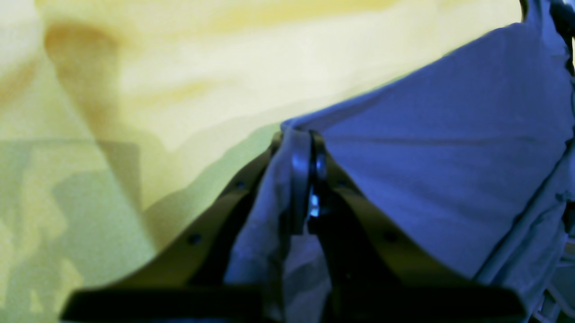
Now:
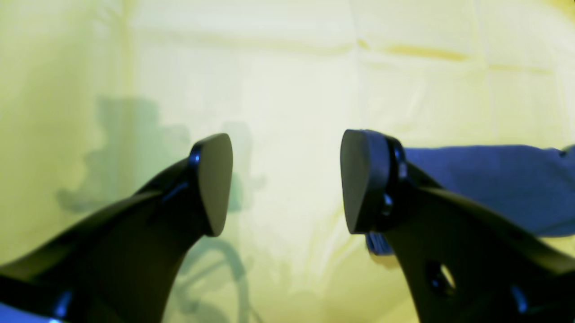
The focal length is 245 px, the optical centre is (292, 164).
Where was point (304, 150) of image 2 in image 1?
out of view
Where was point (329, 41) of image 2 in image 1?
out of view
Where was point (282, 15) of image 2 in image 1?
out of view
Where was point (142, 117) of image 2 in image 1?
out of view
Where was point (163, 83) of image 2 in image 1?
out of view
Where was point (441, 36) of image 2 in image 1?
out of view
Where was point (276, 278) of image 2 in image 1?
out of view
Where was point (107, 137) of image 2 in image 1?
out of view
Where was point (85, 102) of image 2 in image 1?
out of view
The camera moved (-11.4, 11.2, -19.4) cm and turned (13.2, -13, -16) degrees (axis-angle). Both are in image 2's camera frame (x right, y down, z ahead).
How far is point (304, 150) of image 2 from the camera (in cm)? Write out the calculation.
Same point in image 1: out of view, so can't triangulate
Estimated depth ≈ 27.0 cm
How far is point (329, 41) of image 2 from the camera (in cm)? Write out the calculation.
Same point in image 1: out of view, so can't triangulate
Estimated depth ≈ 28.9 cm
